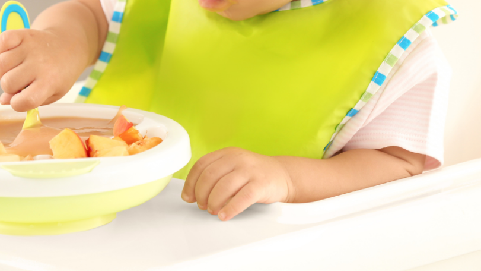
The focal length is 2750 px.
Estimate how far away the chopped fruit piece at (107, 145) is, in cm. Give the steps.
Edge pixels: (88, 147), (127, 145)
Actual size ≈ 1.9 cm
Size in the image = √((127 - 88)² + (147 - 145)²) = 39 px
Distance = focal length · actual size / size in the image = 2750 · 1.9 / 39 = 134.0 cm
